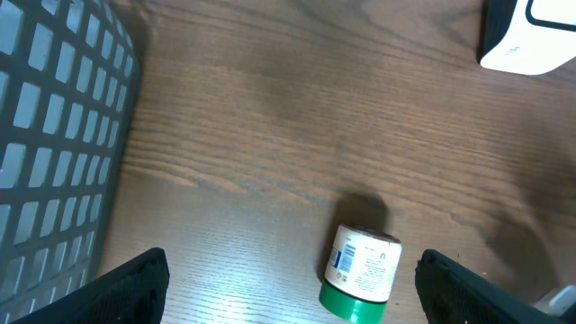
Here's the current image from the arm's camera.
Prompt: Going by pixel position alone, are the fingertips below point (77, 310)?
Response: no

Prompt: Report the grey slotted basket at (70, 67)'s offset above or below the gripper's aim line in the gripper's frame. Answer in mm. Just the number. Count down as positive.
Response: -42

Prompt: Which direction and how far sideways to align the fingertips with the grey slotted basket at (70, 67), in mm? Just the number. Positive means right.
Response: -153

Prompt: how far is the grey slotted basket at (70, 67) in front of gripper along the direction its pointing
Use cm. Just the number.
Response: 14.0

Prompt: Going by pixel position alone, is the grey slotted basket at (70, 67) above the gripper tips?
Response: yes

